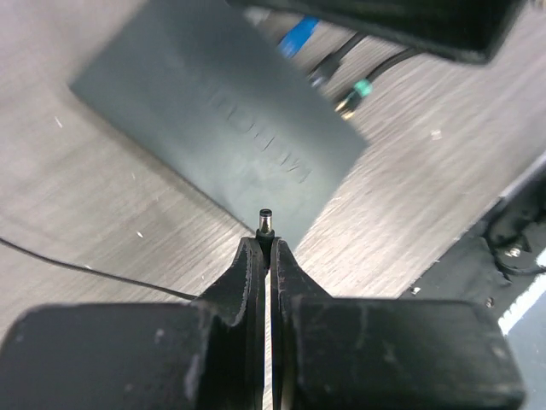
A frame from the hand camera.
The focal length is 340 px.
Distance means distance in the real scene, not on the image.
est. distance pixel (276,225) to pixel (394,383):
7.3in.
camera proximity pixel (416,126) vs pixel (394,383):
Pixel (394,383).
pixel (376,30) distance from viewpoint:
3.6in.
